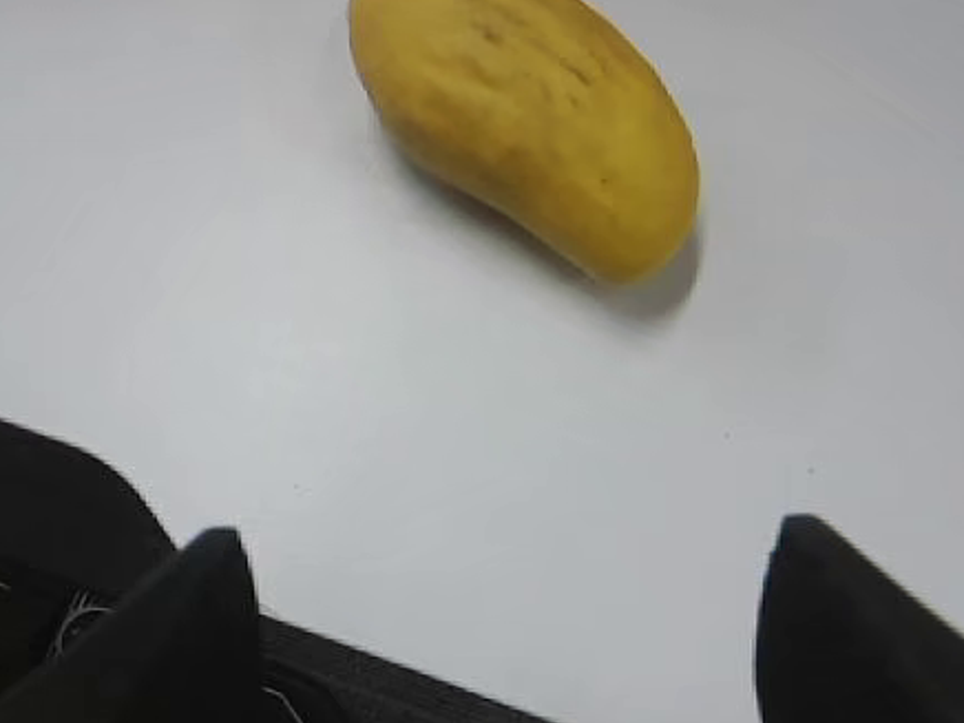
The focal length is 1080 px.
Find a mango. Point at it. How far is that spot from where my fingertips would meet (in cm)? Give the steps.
Where the fingertips would meet: at (518, 613), depth ≈ 12.1 cm
Mango: at (525, 96), depth ≈ 26.9 cm
Ahead = object depth - fingertip depth = 26.9 - 12.1 = 14.8 cm
Right of the fingertips ≈ 0.0 cm
Down from the fingertips ≈ -9.7 cm
Total distance = √(ahead² + right² + down²) = √(14.8² + 0.0² + (-9.7)²) = 17.7 cm
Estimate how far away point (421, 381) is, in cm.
30.2
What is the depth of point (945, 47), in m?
0.333
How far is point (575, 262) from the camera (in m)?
0.290
